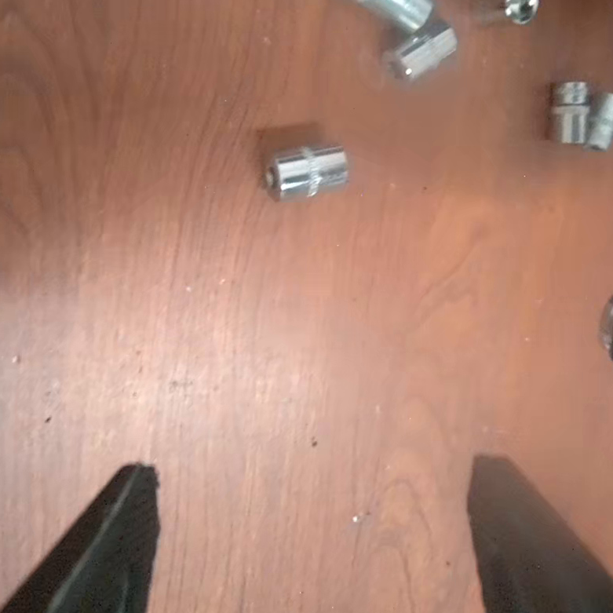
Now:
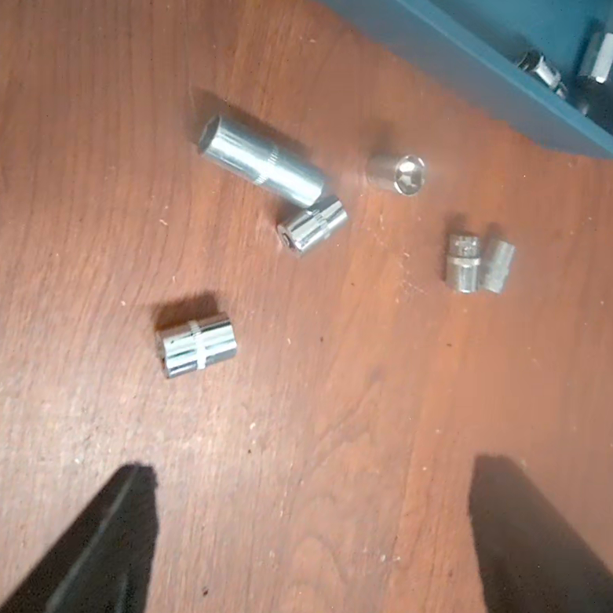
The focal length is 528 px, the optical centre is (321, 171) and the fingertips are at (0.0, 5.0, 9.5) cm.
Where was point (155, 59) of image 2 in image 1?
out of view
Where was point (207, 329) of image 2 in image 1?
[319, 154]
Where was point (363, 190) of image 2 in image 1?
[465, 28]
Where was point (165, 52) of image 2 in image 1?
out of view
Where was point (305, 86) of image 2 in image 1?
out of view
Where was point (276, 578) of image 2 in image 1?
[382, 437]
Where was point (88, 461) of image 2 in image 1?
[200, 292]
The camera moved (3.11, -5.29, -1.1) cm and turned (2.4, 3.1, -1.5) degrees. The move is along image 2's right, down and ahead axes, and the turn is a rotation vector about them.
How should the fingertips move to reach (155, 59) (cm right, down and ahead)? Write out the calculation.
Same point in image 1: out of view, so can't triangulate
Estimated depth ≈ 18.9 cm
Right of the camera ≈ -6.0 cm
Down from the camera ≈ -3.8 cm
Offset = (right, down, depth) − fingertips = (-6.0, -3.8, 18.9) − (0.0, 5.0, 9.5) = (-6.0, -8.8, 9.4) cm
If I closed now, would that point be between the fingertips? no
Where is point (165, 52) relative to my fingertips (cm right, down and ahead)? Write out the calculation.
Same point in image 1: out of view, so can't triangulate
Estimated depth ≈ 19.1 cm
Right of the camera ≈ -5.7 cm
Down from the camera ≈ -4.1 cm
Offset = (right, down, depth) − fingertips = (-5.7, -4.1, 19.1) − (0.0, 5.0, 9.5) = (-5.7, -9.1, 9.6) cm
If I closed now, would that point be between the fingertips? no
